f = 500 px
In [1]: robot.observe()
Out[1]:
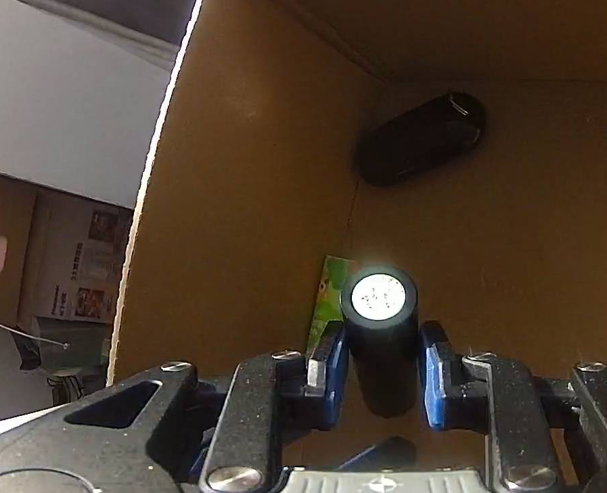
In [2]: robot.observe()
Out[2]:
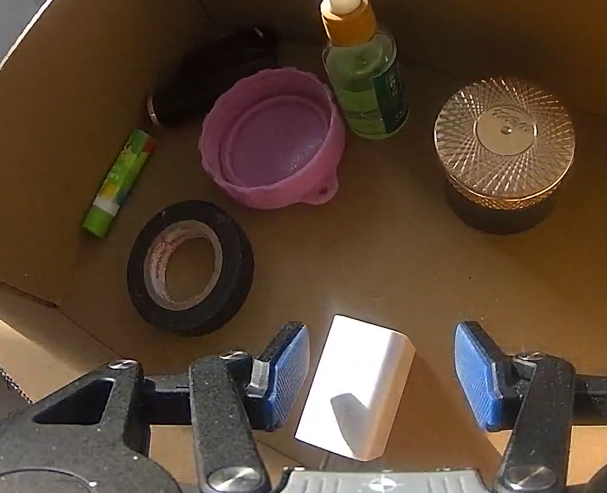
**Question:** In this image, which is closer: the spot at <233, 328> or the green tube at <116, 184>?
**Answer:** spot at <233, 328>

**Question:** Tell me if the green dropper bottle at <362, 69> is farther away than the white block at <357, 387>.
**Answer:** Yes.

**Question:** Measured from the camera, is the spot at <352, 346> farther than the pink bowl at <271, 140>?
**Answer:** No.

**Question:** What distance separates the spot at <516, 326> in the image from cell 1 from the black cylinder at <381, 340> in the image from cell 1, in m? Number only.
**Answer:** 0.08

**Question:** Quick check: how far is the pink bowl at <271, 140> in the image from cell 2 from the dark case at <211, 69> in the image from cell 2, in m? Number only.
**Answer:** 0.06

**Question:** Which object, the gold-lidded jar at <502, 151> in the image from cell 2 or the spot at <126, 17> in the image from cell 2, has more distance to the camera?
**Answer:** spot at <126, 17> in the image from cell 2

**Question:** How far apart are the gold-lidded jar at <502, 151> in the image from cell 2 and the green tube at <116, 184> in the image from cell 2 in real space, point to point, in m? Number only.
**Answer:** 0.20

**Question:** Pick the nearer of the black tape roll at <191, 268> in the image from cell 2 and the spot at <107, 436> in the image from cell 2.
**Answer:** spot at <107, 436> in the image from cell 2

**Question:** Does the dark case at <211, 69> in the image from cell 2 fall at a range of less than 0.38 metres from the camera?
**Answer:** Yes.

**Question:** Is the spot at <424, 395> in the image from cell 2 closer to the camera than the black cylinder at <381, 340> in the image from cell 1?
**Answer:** No.

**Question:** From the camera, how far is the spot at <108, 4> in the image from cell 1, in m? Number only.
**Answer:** 0.87

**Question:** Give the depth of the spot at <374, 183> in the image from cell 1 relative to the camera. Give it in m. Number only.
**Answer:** 0.22

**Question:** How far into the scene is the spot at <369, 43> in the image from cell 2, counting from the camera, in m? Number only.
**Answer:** 0.18

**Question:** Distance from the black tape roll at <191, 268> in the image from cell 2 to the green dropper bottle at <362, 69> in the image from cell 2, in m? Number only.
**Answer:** 0.12

